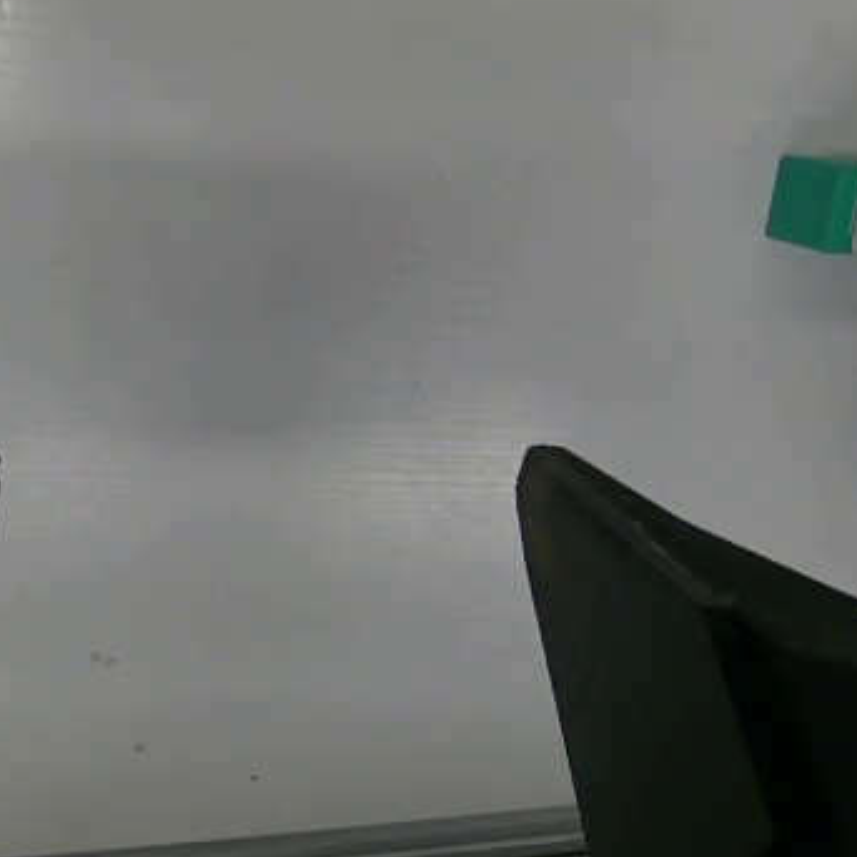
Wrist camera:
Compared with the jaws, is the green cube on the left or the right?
Right
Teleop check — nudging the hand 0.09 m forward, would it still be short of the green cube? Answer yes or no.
Yes
